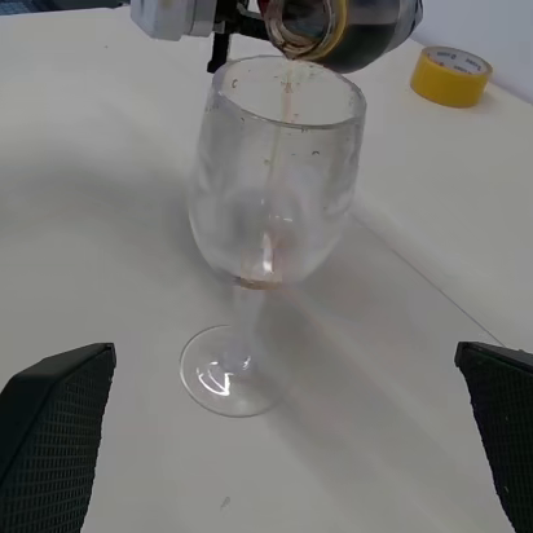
- Teleop here, how wide is the tape roll so I can set the jaws?
- around 3.5 inches
- Depth estimate for the tape roll, please.
- around 24.3 inches
